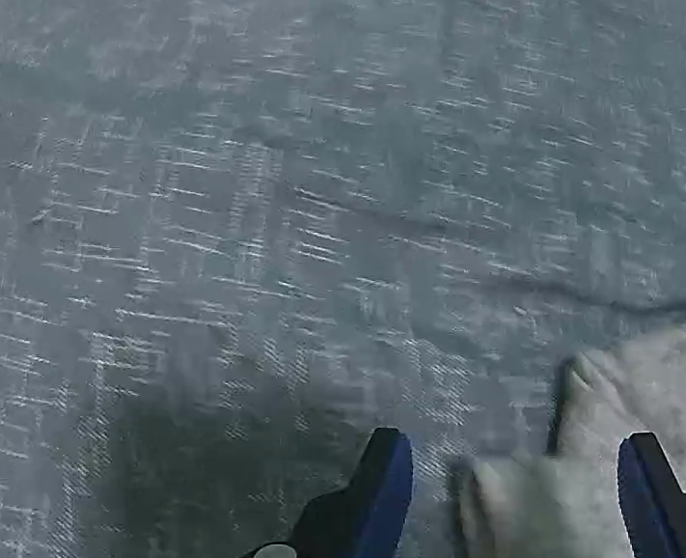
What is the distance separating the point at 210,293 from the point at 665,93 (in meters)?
0.264

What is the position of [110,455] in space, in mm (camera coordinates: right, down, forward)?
(-70, 49, 160)

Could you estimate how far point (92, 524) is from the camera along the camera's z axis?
0.495 ft

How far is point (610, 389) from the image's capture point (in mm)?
199

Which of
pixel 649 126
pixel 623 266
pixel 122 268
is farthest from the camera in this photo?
pixel 649 126

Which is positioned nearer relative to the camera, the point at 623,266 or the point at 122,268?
the point at 122,268

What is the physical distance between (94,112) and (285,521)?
0.150 meters

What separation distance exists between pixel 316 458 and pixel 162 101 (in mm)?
134

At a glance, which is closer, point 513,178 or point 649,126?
point 513,178

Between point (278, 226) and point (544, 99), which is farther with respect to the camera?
point (544, 99)

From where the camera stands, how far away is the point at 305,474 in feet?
0.558

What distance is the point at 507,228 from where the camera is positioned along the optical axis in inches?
8.73

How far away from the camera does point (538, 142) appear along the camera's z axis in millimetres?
243

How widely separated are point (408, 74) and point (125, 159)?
0.392 ft

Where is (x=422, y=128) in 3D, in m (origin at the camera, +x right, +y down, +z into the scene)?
(0.030, -0.059, 0.229)

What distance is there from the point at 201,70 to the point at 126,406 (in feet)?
0.404

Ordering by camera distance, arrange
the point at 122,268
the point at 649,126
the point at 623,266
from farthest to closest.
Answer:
1. the point at 649,126
2. the point at 623,266
3. the point at 122,268

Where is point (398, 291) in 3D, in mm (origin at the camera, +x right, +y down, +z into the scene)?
(19, 4, 201)

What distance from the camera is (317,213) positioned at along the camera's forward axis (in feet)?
0.670

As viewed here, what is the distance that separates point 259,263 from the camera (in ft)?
0.632

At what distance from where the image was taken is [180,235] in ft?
0.621

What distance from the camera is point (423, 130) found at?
229mm
